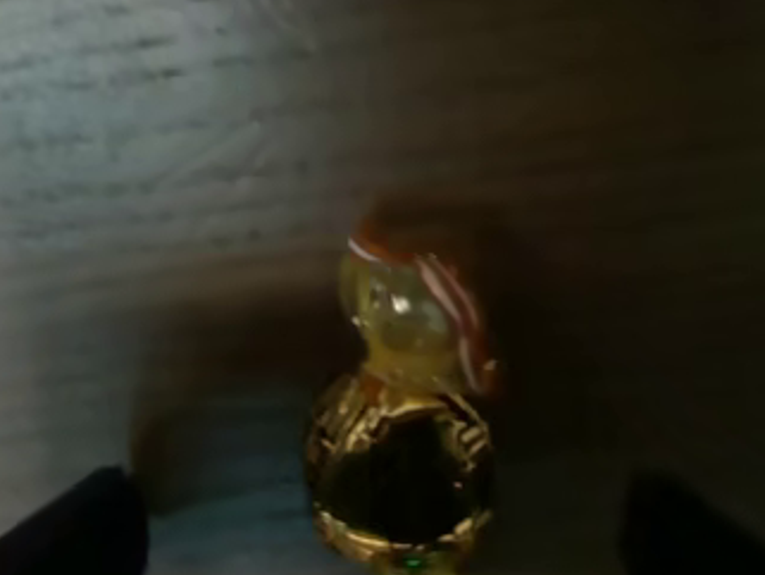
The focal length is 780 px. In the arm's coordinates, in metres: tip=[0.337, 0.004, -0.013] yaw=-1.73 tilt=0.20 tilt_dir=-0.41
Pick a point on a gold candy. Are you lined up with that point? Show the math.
Gold candy: pixel (399, 425)
Spot straight below the gripper: (396, 476)
Error right in the image: about -0.001 m
Error up in the image: about 0.016 m
Image right, in the arm's axes = (cos(yaw), sin(yaw)) = (cos(-1.73), sin(-1.73)) = (-0.159, -0.987)
Image up, in the arm's axes = (-sin(yaw), cos(yaw)) = (0.987, -0.159)
Move = error right * image right + error up * image up = -0.001 * (-0.159, -0.987) + 0.016 * (0.987, -0.159) = (0.016, -0.002) m
New position = tip + move = (0.337, 0.004) + (0.016, -0.002) = (0.353, 0.002) m
Distance to move = sqrt(0.016^2 + (-0.002)^2) = 0.016 m
Lined up (within 0.02 m)? 0.016 < 0.02, so yes
